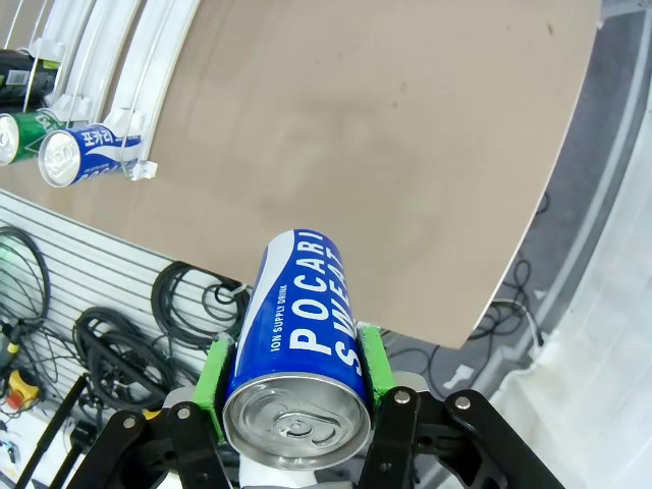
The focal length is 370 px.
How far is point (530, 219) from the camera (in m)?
0.435
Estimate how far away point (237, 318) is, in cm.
62.4
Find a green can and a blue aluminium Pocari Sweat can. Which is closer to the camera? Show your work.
Green can: pixel (23, 131), depth ≈ 25.4 cm
Blue aluminium Pocari Sweat can: pixel (295, 410), depth ≈ 10.9 cm
Depths: 10.9 < 25.4
Answer: blue aluminium Pocari Sweat can
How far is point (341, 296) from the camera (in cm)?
15.7
